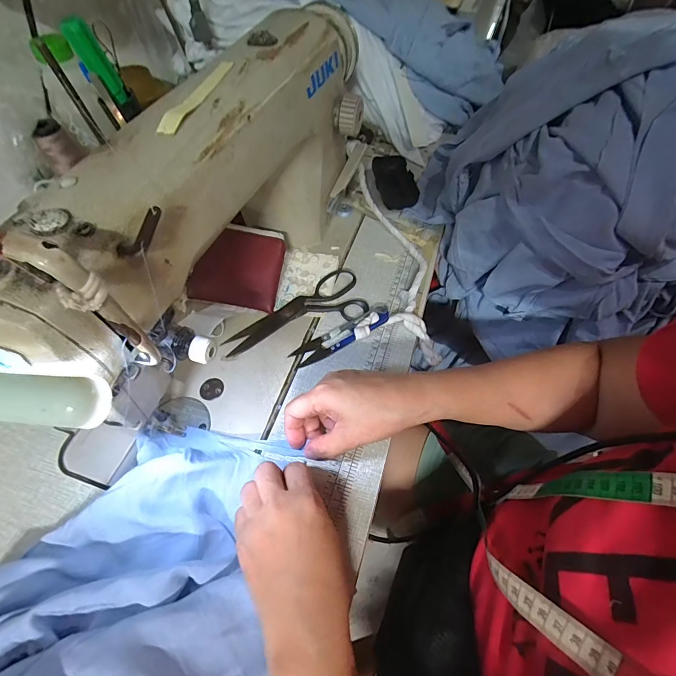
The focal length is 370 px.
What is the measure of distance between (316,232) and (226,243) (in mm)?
119

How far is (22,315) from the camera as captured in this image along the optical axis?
167 millimetres

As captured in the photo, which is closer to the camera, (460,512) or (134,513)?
(134,513)

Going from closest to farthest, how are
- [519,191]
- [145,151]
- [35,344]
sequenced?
[35,344]
[145,151]
[519,191]

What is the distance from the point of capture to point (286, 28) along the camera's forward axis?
0.378 metres

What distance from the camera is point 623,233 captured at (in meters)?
0.352

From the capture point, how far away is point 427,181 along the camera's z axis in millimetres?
566

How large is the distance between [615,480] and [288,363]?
0.288 meters

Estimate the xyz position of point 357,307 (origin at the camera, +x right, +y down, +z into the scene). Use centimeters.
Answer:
(2.3, -3.6, 43.2)

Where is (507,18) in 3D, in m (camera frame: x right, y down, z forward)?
(0.621, -1.170, 1.340)

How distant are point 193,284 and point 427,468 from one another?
37.6 centimetres

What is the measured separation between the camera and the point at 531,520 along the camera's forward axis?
30.2 cm

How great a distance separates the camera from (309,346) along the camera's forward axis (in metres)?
0.403

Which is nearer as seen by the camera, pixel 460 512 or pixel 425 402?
pixel 425 402

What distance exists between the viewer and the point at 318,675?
0.206 meters

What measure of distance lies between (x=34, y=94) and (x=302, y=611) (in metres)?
0.659

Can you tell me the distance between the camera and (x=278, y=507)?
0.252 metres

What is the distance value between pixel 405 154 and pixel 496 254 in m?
0.296

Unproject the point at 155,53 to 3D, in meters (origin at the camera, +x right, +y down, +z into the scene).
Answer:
(-0.319, -0.498, 0.639)

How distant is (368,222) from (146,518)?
42.8 cm

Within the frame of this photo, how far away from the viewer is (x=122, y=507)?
0.279 metres

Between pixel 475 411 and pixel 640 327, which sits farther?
pixel 640 327

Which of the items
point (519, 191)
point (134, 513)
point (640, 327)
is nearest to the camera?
point (134, 513)
